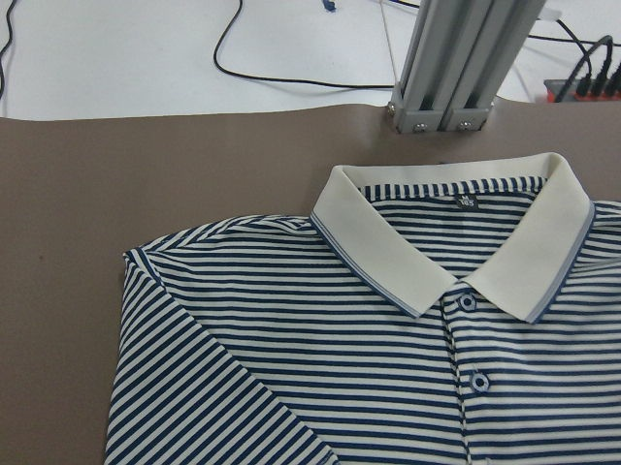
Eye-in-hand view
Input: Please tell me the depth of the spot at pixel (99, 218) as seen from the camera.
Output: approximately 12.1 inches
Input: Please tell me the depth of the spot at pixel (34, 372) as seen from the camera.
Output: approximately 10.3 inches
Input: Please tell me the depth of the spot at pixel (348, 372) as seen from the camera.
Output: approximately 10.3 inches
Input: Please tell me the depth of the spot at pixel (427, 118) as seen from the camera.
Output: approximately 12.8 inches
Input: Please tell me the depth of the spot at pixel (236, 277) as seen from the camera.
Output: approximately 11.3 inches
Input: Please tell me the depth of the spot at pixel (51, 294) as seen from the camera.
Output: approximately 11.1 inches
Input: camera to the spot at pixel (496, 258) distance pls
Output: approximately 11.6 inches
